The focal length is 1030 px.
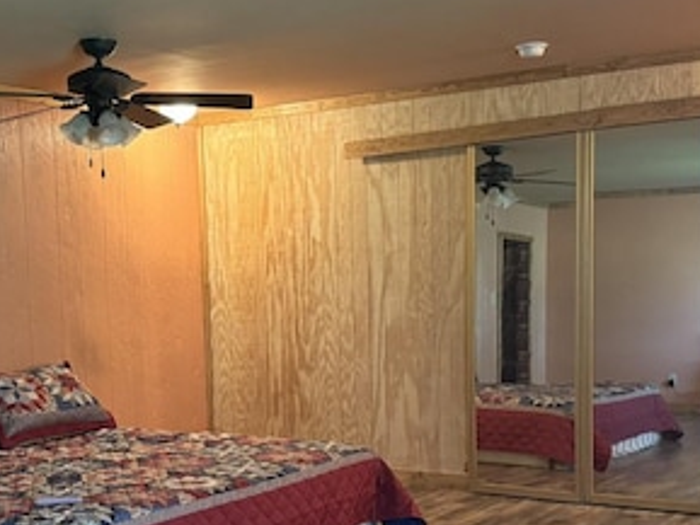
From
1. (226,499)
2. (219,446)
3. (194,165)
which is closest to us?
(226,499)

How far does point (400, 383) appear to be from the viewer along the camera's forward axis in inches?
256

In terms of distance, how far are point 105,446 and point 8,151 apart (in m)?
1.85

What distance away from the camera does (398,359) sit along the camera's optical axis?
6.52 metres

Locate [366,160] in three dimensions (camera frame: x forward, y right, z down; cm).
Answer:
(661, 9, -63)

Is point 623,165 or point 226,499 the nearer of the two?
point 226,499

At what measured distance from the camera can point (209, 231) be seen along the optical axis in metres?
7.12

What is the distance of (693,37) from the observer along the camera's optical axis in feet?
17.6

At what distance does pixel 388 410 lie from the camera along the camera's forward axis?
6556 mm

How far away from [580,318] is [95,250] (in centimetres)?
286

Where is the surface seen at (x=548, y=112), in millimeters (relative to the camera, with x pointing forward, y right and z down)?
(6047, 1084, -823)

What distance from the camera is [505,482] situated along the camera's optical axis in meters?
6.14

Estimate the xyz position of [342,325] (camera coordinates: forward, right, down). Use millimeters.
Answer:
(6699, -54, 412)

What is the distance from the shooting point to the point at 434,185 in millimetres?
6414

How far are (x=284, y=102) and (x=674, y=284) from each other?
2.60 meters

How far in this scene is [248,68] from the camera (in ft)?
18.1

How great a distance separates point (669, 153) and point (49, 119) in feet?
11.3

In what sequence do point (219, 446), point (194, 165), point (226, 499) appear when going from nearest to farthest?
point (226, 499), point (219, 446), point (194, 165)

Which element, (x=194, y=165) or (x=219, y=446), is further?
(x=194, y=165)

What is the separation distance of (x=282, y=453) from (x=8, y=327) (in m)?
1.93

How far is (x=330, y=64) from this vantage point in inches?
218

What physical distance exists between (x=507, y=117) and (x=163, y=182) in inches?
88.5
